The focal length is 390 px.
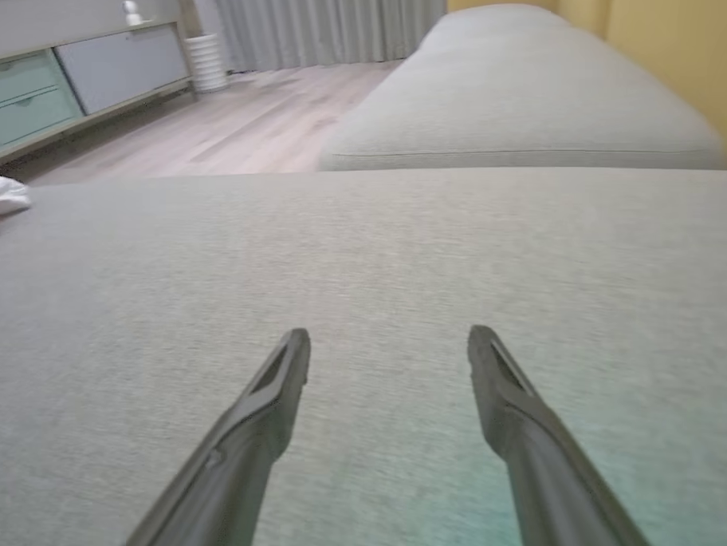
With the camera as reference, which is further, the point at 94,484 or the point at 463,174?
the point at 463,174

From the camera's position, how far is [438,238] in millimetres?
241

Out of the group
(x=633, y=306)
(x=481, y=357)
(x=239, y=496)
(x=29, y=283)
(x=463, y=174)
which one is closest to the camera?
(x=239, y=496)

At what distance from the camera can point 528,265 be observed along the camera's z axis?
0.21 meters

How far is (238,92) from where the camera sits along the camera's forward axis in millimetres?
2985

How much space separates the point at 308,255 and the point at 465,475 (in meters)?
0.16

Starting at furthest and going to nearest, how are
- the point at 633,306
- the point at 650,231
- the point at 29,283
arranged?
the point at 29,283
the point at 650,231
the point at 633,306

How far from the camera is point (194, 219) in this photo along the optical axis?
315 millimetres

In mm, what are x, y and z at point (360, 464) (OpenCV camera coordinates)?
(-1, 68, 134)

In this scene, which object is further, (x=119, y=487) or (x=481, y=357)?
(x=119, y=487)

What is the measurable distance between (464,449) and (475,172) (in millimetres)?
260

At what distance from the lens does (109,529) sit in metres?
0.13

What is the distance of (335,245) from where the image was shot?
9.77 inches

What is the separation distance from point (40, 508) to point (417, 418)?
0.482 ft

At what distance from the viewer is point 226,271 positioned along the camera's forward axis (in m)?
0.24

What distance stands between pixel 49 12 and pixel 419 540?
3.07 meters

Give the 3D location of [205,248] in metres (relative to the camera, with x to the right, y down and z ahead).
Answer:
(-0.105, -0.016, 0.269)

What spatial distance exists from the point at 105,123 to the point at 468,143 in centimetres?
292.5

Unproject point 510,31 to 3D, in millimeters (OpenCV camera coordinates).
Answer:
(412, -674, 1129)

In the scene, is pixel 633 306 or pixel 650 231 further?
pixel 650 231

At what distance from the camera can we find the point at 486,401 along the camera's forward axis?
8.3 cm

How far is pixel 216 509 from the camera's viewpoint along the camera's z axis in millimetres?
59

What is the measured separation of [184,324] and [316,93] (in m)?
2.69
